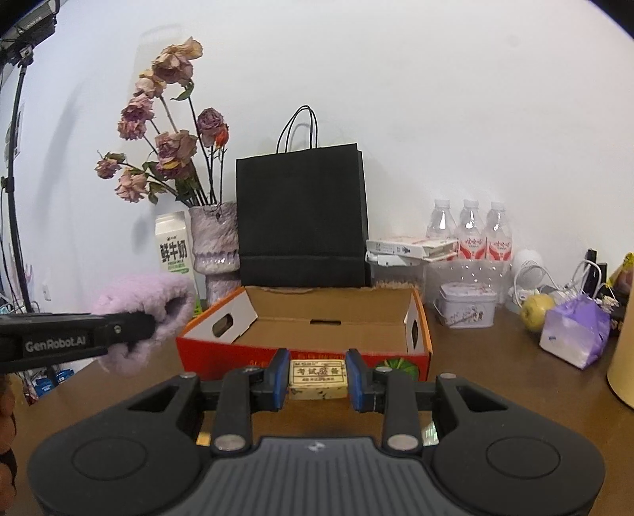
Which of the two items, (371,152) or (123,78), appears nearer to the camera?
(371,152)

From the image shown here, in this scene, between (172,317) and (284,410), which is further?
(284,410)

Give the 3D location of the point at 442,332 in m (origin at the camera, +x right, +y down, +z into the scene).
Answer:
(0.216, 0.078, 0.476)

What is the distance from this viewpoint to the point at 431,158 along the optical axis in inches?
20.88

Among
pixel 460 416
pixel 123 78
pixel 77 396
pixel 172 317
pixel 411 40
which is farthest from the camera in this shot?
pixel 123 78

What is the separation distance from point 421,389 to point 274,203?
496mm

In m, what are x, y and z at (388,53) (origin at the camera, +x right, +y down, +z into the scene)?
(0.152, -0.503, 0.475)

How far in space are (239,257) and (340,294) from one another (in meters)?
0.219

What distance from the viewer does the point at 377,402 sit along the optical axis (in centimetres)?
9.3

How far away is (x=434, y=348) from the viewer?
1.402 feet

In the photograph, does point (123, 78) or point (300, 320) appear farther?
point (123, 78)

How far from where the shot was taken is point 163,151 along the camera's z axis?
0.441 m

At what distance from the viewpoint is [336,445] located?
2.17 inches

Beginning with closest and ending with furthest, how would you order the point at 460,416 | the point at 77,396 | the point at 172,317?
the point at 460,416 → the point at 172,317 → the point at 77,396

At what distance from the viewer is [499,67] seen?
0.415 m

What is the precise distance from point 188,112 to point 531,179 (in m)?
0.841

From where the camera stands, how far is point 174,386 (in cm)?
8.0

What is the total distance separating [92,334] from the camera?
0.104 m

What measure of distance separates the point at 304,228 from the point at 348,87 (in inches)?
13.02

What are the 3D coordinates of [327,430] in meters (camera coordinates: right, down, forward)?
(0.010, 0.150, 0.283)

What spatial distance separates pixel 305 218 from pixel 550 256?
55.1 centimetres

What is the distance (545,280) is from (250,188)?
0.639 m

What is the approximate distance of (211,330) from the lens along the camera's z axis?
0.437 m
